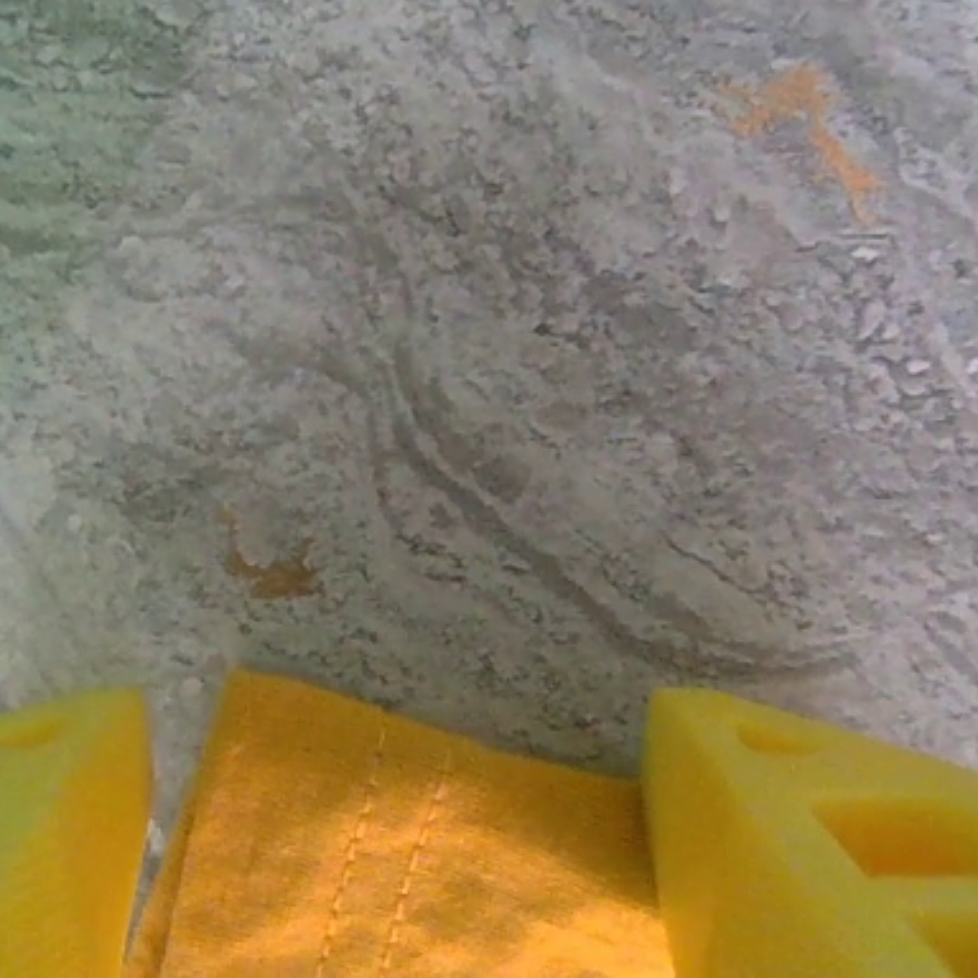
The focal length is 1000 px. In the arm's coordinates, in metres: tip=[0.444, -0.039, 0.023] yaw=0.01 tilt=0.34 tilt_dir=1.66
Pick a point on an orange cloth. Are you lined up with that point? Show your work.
Orange cloth: pixel (352, 839)
Spot straight below the gripper: (394, 728)
Offset right in the picture ≈ -0.004 m
Offset up in the picture ≈ -0.012 m
Picture right, in the arm's axes = (cos(yaw), sin(yaw)) = (cos(0.01), sin(0.01)) = (1.000, 0.010)
Picture up, in the arm's axes = (-sin(yaw), cos(yaw)) = (-0.010, 1.000)
Move = offset right · picture right + offset up · picture up = -0.004 · (1.000, 0.010) + (-0.012) · (-0.010, 1.000) = (-0.004, -0.012) m
New position = tip + move = (0.444, -0.039) + (-0.004, -0.012) = (0.440, -0.051) m
Distance to move = √((-0.004)² + (-0.012)²) = 0.013 m
Lined up (within 0.02 m)? 0.013 < 0.02, so yes
